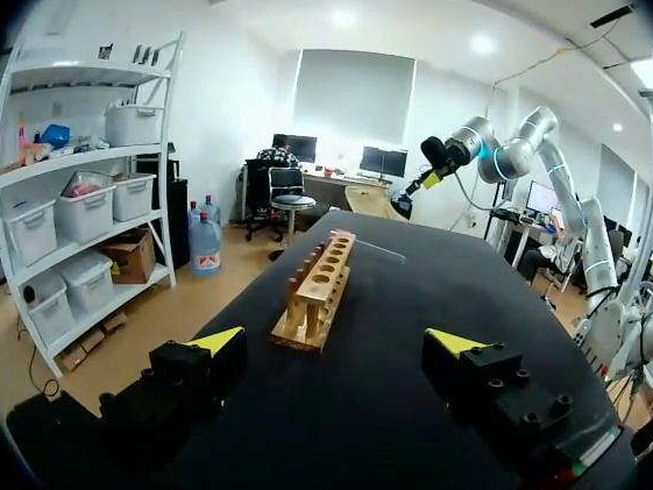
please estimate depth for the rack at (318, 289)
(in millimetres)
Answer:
About 279 millimetres
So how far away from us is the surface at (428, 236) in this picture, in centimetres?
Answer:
About 84.5 centimetres
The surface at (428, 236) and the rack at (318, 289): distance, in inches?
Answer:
About 27.1 inches
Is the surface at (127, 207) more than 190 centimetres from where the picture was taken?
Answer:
Nope
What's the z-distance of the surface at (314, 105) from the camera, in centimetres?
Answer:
About 276.3 centimetres
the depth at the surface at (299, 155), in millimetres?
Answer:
About 2758 millimetres
